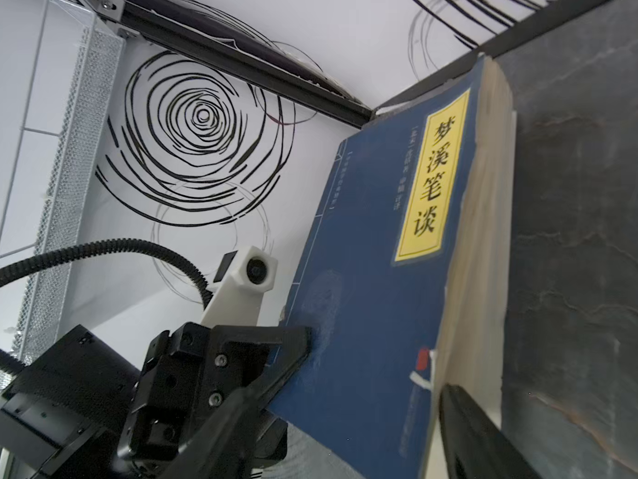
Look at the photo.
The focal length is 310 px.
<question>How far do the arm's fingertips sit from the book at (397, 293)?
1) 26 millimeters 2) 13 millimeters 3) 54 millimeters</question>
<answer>3) 54 millimeters</answer>
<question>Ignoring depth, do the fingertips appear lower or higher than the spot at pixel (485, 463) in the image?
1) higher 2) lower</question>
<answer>1) higher</answer>
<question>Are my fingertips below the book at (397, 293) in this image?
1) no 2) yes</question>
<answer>2) yes</answer>
